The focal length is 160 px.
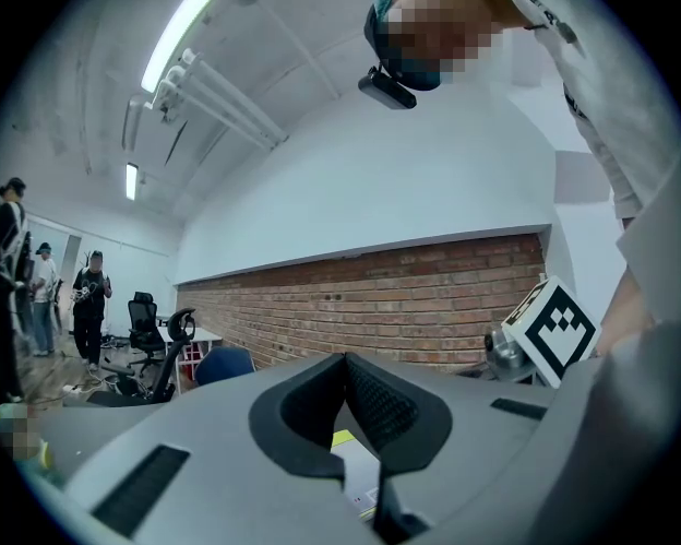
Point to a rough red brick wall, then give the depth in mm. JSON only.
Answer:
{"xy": [409, 303], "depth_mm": 758}

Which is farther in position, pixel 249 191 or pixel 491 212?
pixel 249 191

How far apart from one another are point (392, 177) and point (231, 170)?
2631 millimetres

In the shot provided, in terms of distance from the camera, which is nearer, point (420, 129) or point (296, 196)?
point (420, 129)

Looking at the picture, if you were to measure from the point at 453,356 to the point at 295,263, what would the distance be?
3.416 ft

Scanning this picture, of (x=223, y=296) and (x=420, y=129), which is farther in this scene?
(x=223, y=296)

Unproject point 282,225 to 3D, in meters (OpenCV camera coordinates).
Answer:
(-0.415, -0.334, 1.117)

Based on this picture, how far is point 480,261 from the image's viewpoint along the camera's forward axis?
0.636 m

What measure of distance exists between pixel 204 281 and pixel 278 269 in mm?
1781

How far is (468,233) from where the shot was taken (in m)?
0.581

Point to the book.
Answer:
(357, 473)

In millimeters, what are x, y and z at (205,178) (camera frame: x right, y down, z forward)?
(-2310, -1605, 2155)

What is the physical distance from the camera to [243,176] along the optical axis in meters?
1.751

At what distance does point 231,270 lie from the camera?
1.378 metres

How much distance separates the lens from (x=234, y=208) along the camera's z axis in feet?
5.430

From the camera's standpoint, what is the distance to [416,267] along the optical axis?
77.6 cm

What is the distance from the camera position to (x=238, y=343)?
1.382 metres

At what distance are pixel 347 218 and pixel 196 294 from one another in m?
2.837

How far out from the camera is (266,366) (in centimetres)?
114.0
